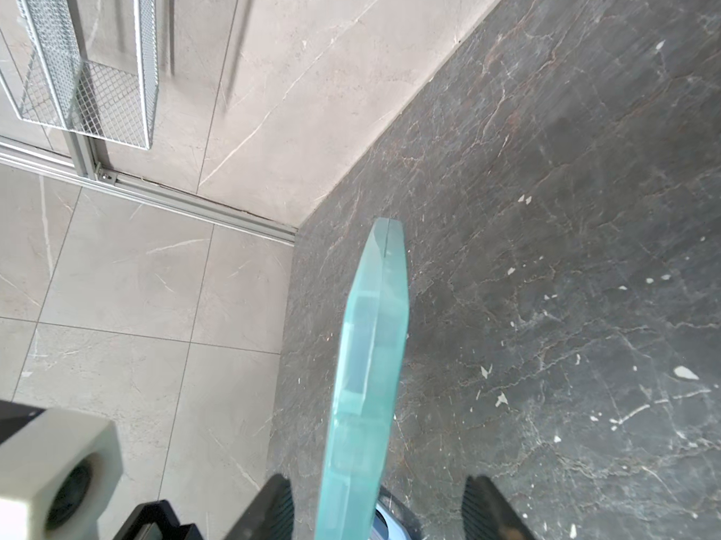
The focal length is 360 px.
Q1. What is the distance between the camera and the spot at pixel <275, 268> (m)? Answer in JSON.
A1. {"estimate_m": 0.89}

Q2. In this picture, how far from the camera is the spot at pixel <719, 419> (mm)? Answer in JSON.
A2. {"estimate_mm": 147}

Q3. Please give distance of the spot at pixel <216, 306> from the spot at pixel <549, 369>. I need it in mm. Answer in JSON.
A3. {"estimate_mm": 736}

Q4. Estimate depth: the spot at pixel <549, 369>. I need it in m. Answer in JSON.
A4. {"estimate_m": 0.22}

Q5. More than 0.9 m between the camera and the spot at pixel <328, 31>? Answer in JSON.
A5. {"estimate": false}

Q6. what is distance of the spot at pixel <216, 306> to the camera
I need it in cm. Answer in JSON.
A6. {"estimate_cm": 81}

